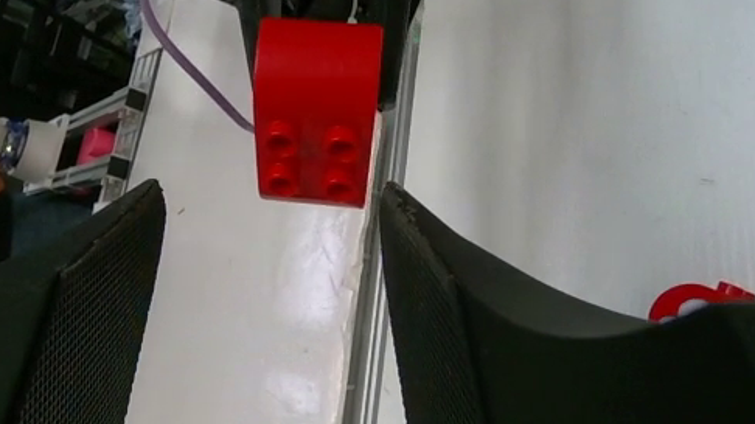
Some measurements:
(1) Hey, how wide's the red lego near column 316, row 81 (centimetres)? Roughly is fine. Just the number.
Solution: 3
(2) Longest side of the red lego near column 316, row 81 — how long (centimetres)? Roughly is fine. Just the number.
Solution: 5
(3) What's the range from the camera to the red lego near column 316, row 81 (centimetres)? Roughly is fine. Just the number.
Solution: 15
